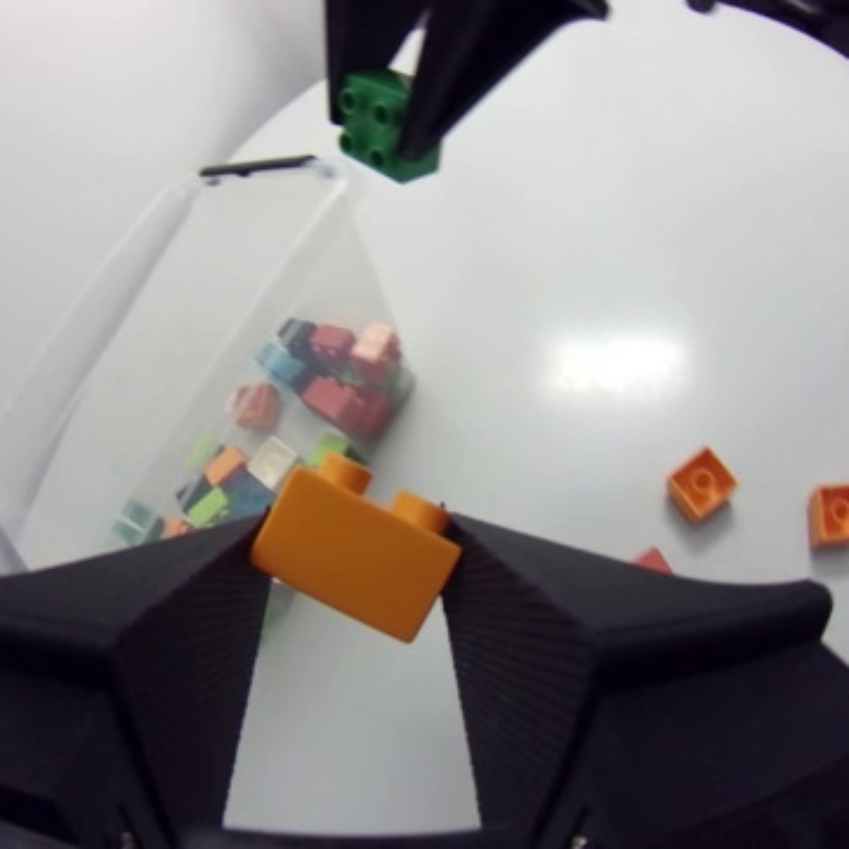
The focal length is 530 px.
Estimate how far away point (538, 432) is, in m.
0.331
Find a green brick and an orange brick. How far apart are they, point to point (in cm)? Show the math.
Green brick: pixel (371, 95), depth ≈ 15.5 cm
Orange brick: pixel (362, 555), depth ≈ 8.4 cm
Offset across the image ≈ 12.1 cm
Depth offset = 15.5 − 8.4 = 7.1 cm
Distance = √(offset across the image² + depth offset²) = √(12.1² + 7.1²) = 14.0 cm
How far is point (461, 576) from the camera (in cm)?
8.8
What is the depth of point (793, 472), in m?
0.235
